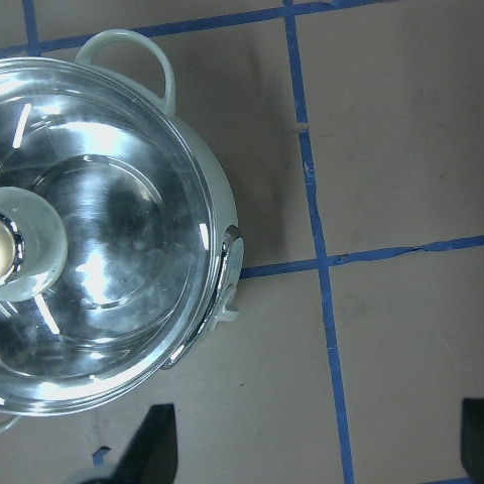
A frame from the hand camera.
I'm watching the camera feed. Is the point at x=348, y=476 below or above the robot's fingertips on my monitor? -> below
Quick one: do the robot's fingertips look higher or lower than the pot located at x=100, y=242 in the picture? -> lower
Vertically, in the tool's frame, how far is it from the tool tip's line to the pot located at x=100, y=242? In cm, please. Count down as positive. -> -3.6
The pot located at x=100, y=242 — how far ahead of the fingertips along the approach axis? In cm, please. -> 19.7
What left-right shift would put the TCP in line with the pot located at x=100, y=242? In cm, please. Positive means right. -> -14.8
